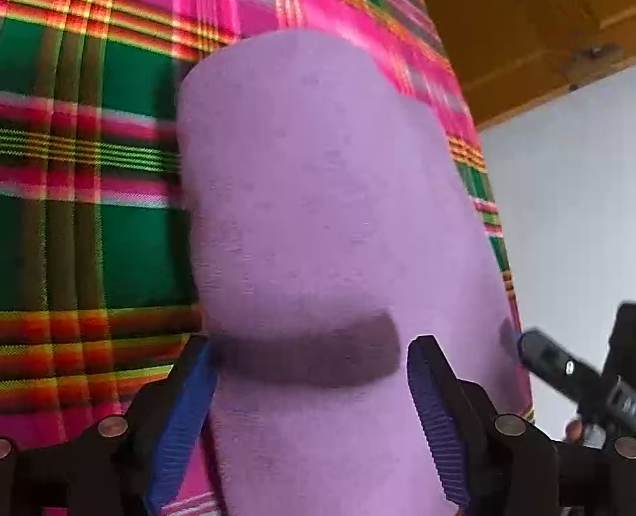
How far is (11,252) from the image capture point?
0.106 meters

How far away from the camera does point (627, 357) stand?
27.2 cm

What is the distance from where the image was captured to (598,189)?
3.130ft

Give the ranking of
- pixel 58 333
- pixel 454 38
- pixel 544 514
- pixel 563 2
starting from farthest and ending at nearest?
pixel 454 38, pixel 563 2, pixel 58 333, pixel 544 514

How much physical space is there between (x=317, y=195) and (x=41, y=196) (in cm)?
9.6

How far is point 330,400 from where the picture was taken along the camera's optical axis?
13.6 cm

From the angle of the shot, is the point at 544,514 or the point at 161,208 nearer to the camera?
the point at 544,514

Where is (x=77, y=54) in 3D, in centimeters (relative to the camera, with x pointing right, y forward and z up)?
(-9.8, 13.4, 8.1)

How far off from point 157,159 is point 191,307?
6.0 cm

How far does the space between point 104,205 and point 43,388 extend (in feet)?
0.219

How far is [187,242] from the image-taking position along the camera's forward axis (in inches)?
6.17

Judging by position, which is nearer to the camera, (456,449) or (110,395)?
(456,449)

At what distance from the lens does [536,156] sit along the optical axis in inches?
42.04

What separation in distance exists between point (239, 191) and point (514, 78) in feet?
3.867

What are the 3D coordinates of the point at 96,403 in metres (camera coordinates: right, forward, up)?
(-0.070, 0.115, -0.047)

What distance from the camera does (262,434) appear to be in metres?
0.130

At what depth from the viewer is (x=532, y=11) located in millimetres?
1005

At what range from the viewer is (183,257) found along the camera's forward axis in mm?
154

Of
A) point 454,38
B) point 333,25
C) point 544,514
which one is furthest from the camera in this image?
point 454,38

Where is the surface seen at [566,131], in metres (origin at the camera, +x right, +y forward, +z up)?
(0.705, 0.997, 0.351)

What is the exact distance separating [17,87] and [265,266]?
0.114 metres

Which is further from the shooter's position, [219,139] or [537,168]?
[537,168]

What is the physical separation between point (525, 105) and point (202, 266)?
1.146 m
